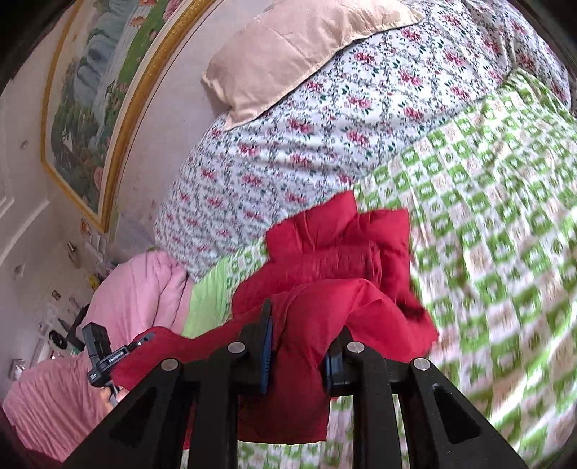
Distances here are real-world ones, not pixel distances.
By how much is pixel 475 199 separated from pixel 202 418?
16.63 inches

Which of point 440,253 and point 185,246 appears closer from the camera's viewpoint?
point 440,253

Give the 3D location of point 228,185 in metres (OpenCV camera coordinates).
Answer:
(-0.179, -0.170, 0.596)

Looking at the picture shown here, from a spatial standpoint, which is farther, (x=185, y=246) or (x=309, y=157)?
(x=185, y=246)

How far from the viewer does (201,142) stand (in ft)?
1.916

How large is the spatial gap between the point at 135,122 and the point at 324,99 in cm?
88.5

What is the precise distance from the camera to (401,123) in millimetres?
404

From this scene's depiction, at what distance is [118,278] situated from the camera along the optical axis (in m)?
0.774

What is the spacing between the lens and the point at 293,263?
1.457 feet

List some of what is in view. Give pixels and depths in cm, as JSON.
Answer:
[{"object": "jacket", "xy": [335, 249], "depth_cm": 38.8}, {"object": "pink blanket", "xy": [137, 289], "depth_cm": 73.9}]

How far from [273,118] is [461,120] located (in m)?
0.450

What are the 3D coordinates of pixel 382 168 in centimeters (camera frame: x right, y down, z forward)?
(20.9, -17.9, 46.5)

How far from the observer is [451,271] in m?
0.256

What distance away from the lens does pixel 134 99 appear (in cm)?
61.5

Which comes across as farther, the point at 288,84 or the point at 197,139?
the point at 197,139

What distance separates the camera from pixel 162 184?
3.007 ft

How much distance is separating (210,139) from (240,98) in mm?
146

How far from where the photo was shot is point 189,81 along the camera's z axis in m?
0.589
